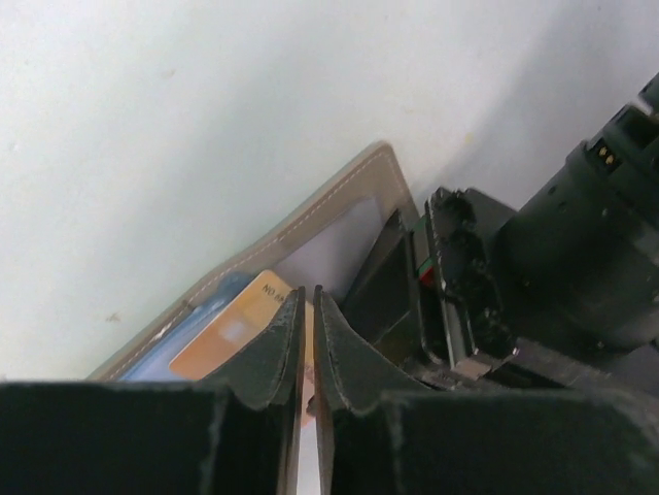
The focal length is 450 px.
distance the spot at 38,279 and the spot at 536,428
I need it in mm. 151 millimetres.
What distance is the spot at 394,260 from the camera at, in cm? 17.6 centimetres.
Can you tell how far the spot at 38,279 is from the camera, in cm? 13.7 centimetres.
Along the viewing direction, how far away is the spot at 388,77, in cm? 17.0 centimetres.
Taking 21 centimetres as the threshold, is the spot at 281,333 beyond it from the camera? Nope.
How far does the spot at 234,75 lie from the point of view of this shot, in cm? 14.0 centimetres.
